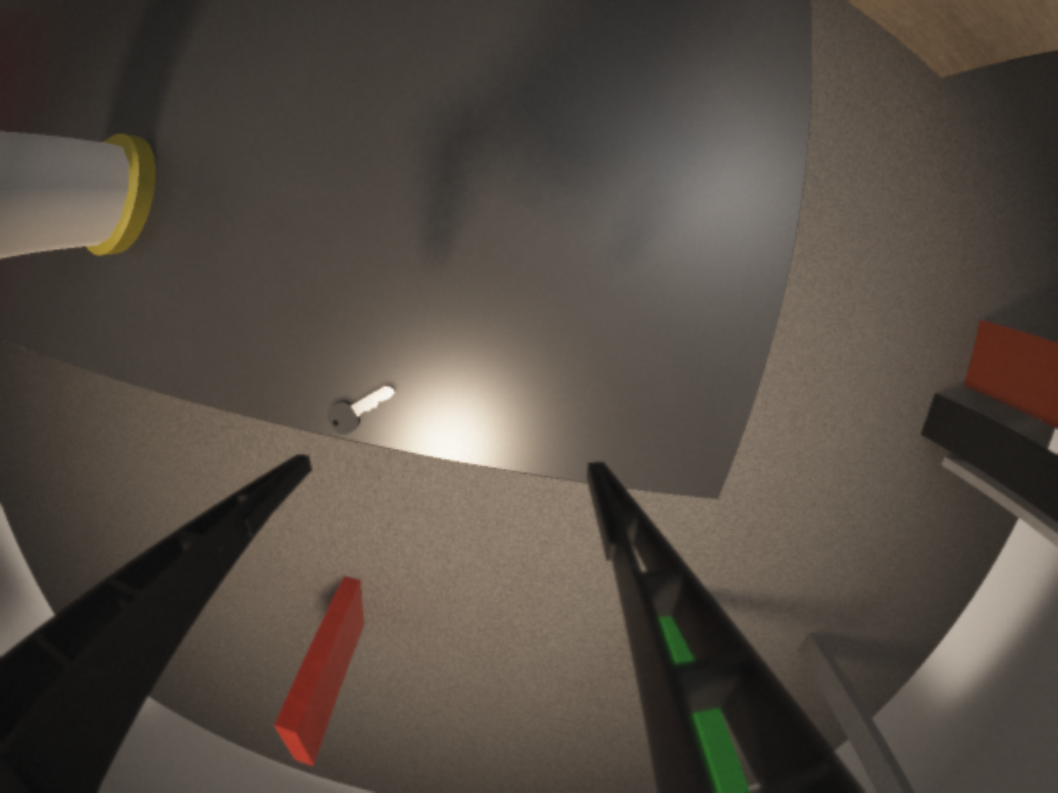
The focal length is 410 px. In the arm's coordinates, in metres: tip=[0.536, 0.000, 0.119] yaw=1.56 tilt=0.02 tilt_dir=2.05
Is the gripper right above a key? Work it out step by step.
Key: at (352, 412)
Spot straight below the gripper: (478, 370)
Gap right in the picture ≈ -0.074 m
Gap up in the picture ≈ -0.023 m
Picture right, in the arm's axes = (cos(yaw), sin(yaw)) = (cos(1.56), sin(1.56)) = (0.011, 1.000)
Picture up, in the arm's axes = (-sin(yaw), cos(yaw)) = (-1.000, 0.011)
Move = gap right * picture right + gap up * picture up = -0.074 * (0.011, 1.000) + (-0.023) * (-1.000, 0.011) = (0.022, -0.074) m
Goal = tip + move = (0.536, 0.000) + (0.022, -0.074) = (0.558, -0.074) m
Distance to move = sqrt(0.022^2 + (-0.074)^2) = 0.077 m
Lined up (within 0.02 m)? 0.077 >= 0.02, so no
